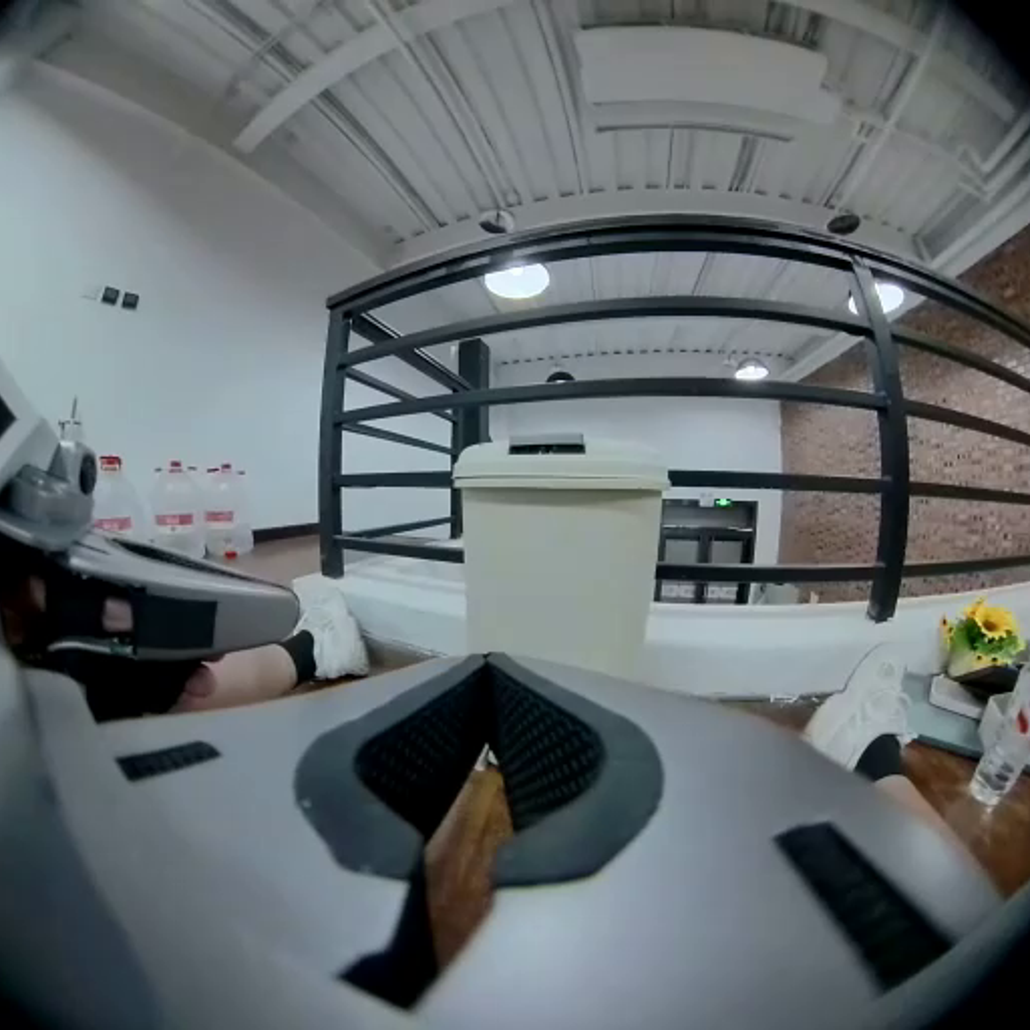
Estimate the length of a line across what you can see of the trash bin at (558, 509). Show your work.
Real span ≈ 17.8 cm
Edges: (463, 536), (654, 563)
Span in pixels = √((654 - 463)² + (563 - 536)²) = 193 px
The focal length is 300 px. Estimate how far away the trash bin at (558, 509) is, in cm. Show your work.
Distance = focal length · real span / span in pixels = 300 · 17.8 / 193 = 27.7 cm
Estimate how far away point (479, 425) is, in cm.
180.8
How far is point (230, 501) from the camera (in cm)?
147.4
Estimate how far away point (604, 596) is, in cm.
25.1
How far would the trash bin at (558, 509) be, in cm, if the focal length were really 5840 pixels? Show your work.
Distance = focal length · real span / span in pixels = 5840 · 17.8 / 193 = 538.6 cm
